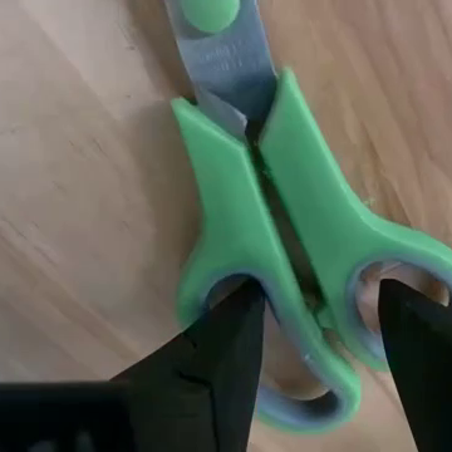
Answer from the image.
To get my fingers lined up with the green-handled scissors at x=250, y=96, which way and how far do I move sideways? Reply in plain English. Estimate: 18 mm left.
